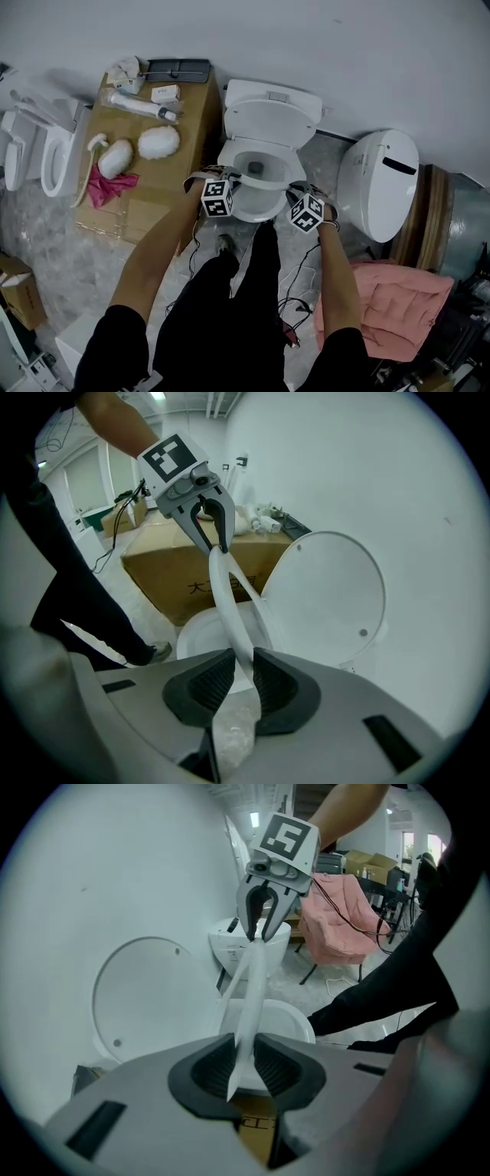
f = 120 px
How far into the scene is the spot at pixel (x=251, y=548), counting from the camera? The spot at pixel (x=251, y=548) sits about 451 mm away.
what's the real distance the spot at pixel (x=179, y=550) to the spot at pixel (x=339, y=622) I get 519 mm.
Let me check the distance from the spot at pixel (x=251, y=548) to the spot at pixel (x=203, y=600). Approximately 359 mm.
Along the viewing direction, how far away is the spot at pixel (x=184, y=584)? Roughly 470 mm from the viewpoint.
